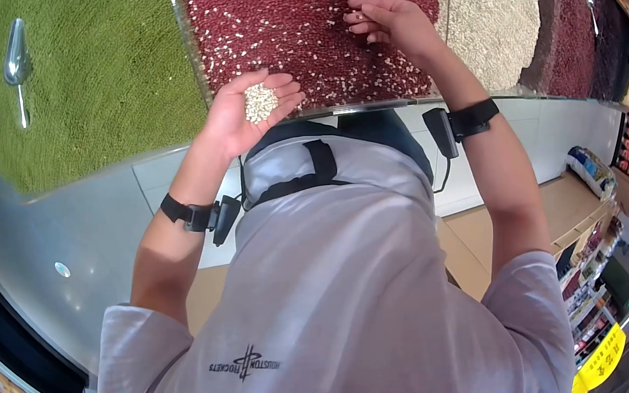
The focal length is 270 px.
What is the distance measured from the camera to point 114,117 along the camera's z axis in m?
0.373

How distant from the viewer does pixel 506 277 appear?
23.2 centimetres

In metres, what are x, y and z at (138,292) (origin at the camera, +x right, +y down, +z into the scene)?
(-0.234, 0.129, 0.292)

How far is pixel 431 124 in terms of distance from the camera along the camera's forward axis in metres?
0.339

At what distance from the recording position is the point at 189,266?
340mm

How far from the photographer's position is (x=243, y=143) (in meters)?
0.350

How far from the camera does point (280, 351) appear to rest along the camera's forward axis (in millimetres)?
185

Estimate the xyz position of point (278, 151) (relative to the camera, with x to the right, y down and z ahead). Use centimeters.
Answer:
(-6.1, -7.7, 46.4)

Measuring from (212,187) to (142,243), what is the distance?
0.128 meters

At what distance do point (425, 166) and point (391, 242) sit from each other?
30.2cm

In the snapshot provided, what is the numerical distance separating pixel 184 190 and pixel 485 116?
0.399 m

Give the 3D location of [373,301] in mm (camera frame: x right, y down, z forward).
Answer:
(54, 94, 229)

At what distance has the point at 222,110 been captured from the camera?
307 mm

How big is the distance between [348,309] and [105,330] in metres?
0.253

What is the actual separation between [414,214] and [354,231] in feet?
0.380

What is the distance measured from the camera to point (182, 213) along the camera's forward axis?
0.310 metres

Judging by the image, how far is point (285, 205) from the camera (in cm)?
34.3
